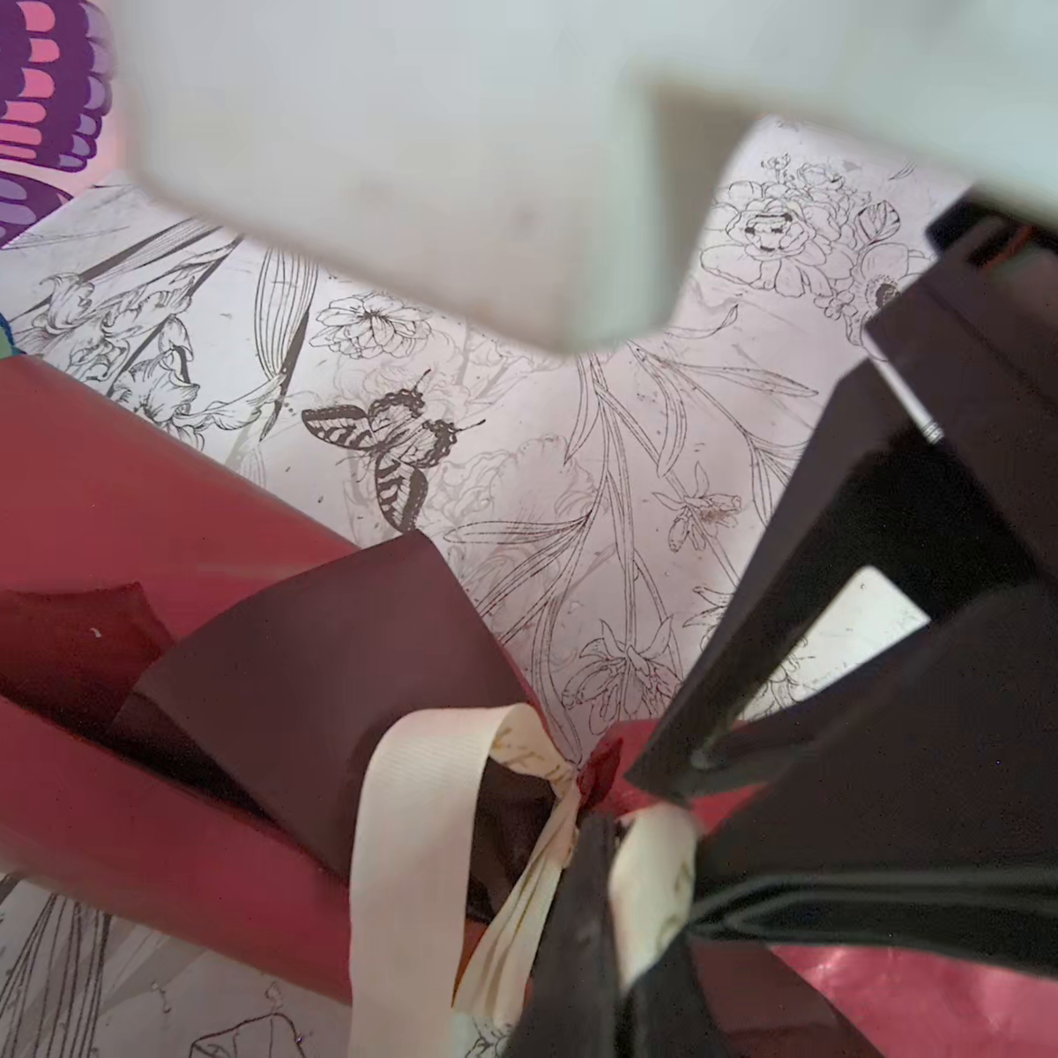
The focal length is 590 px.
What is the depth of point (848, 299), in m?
0.341
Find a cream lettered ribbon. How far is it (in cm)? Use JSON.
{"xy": [410, 872], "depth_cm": 12.5}
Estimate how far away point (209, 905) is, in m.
0.149
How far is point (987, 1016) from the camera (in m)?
0.134
